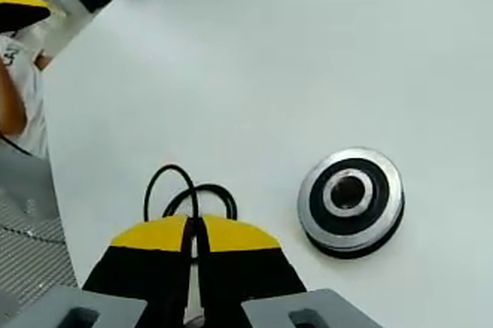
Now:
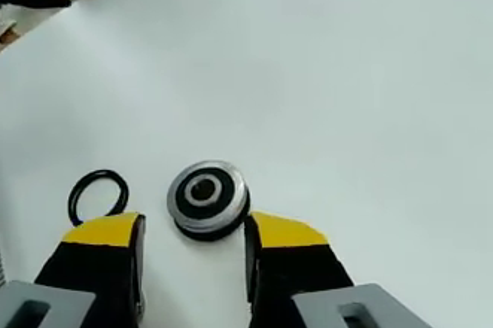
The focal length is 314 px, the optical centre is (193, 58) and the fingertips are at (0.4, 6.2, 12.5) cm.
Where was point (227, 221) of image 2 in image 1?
[385, 230]
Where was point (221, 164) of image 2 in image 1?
[361, 152]
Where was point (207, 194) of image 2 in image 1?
[355, 199]
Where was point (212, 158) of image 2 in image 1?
[338, 144]
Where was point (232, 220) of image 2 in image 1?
[390, 228]
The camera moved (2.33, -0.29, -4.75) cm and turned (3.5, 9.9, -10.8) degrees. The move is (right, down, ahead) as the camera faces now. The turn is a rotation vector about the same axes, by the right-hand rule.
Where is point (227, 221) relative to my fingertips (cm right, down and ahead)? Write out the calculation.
Match in image 1: (385, 230)
Lens distortion: too large to triangulate
Depth by eye ~ 13.6 cm
Right of the camera ~ 1.6 cm
Down from the camera ~ 7.8 cm
From the fingertips = (right, down, depth) - fingertips = (1.6, 7.8, 13.6) - (0.4, 6.2, 12.5) = (1.2, 1.6, 1.1) cm
If I closed now, would that point be between the fingertips? maybe
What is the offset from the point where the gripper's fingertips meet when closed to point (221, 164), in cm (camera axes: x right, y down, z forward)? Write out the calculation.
Match in image 1: (361, 152)
Lens distortion: too large to triangulate
Depth by eye ~ 16.0 cm
Right of the camera ~ 1.5 cm
Down from the camera ~ 5.6 cm
From the fingertips = (right, down, depth) - fingertips = (1.5, 5.6, 16.0) - (0.4, 6.2, 12.5) = (1.1, -0.6, 3.5) cm
If I closed now, would that point be between the fingertips? no
